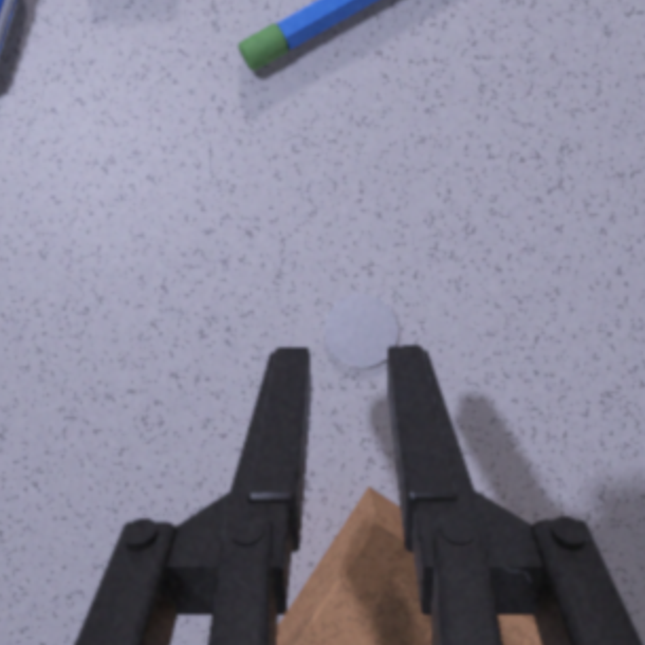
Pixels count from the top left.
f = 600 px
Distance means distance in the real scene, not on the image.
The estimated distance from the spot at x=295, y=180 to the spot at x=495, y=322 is 3.1 inches.
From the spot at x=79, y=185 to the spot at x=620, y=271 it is 6.9 inches.
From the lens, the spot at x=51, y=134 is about 7.3 inches away.
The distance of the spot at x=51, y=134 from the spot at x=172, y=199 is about 1.7 inches.
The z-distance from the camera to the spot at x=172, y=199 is 7.4 inches.
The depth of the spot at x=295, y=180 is 7.4 inches.
